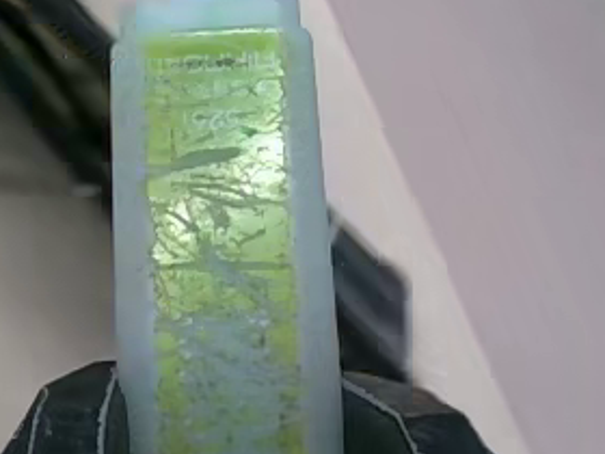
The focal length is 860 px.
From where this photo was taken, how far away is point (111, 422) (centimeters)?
Its depth is about 7.9 centimeters.
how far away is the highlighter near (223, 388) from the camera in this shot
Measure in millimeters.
87 millimeters, roughly.
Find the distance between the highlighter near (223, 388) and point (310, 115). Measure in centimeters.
roughly 3.4 centimeters
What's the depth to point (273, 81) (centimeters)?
I'd say 10.3 centimeters.
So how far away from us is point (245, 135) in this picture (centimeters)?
Maybe 10.0 centimeters.
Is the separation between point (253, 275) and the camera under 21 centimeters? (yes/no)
yes
